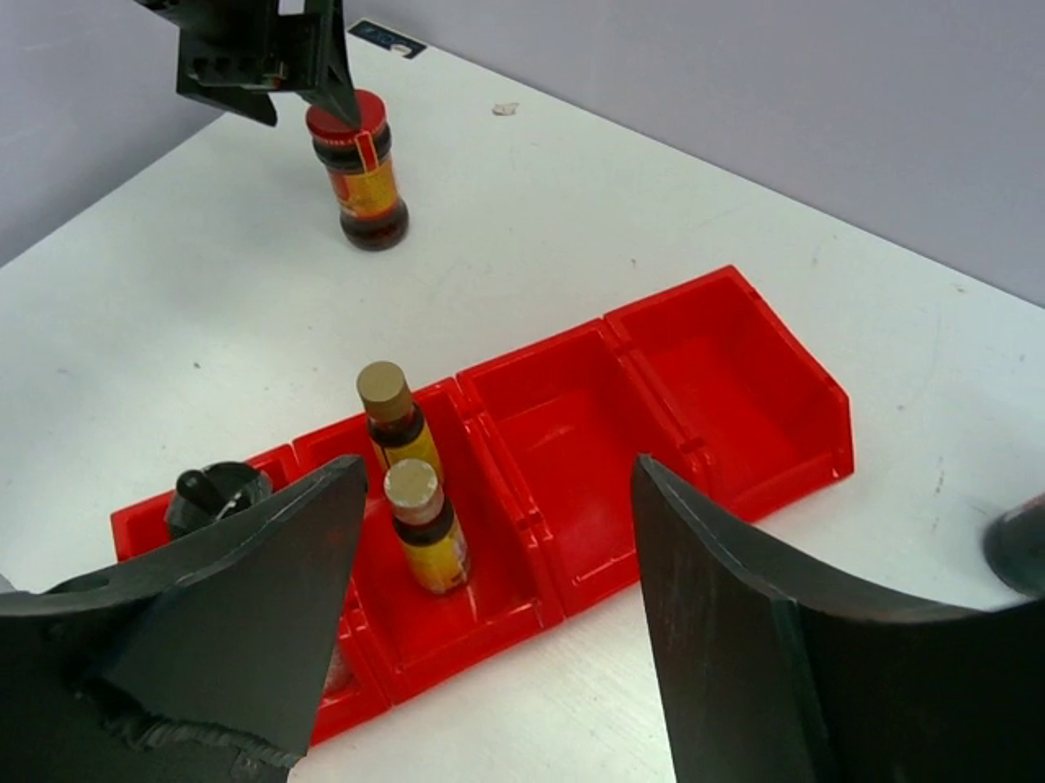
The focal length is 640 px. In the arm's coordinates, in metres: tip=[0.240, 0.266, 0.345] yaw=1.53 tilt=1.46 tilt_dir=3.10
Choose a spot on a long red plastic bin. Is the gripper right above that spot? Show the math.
Long red plastic bin: pixel (691, 376)
Spot straight below the gripper: (525, 693)
Error right in the picture ≈ 0.142 m
Error up in the picture ≈ 0.248 m
Picture right, in the arm's axes = (cos(yaw), sin(yaw)) = (cos(1.53), sin(1.53)) = (0.041, 0.999)
Picture up, in the arm's axes = (-sin(yaw), cos(yaw)) = (-0.999, 0.041)
Move = error right × picture right + error up × picture up = 0.142 × (0.041, 0.999) + 0.248 × (-0.999, 0.041) = (-0.242, 0.152) m
Target = tip + move = (0.240, 0.266) + (-0.242, 0.152) = (-0.002, 0.418) m
Length of the move = √((-0.242)² + 0.152²) = 0.286 m
Lined up (within 0.02 m)? 0.286 ≥ 0.02, so no
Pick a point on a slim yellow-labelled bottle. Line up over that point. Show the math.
Slim yellow-labelled bottle: pixel (400, 433)
Spot straight below the gripper: (525, 693)
Error right in the picture ≈ -0.074 m
Error up in the picture ≈ 0.131 m
Picture right, in the arm's axes = (cos(yaw), sin(yaw)) = (cos(1.53), sin(1.53)) = (0.041, 0.999)
Picture up, in the arm's axes = (-sin(yaw), cos(yaw)) = (-0.999, 0.041)
Move = error right × picture right + error up × picture up = -0.074 × (0.041, 0.999) + 0.131 × (-0.999, 0.041) = (-0.134, -0.069) m
Target = tip + move = (0.240, 0.266) + (-0.134, -0.069) = (0.106, 0.197) m
Length of the move = √((-0.134)² + (-0.069)²) = 0.151 m
Lined up before the move (within 0.02 m)? 0.151 ≥ 0.02, so no
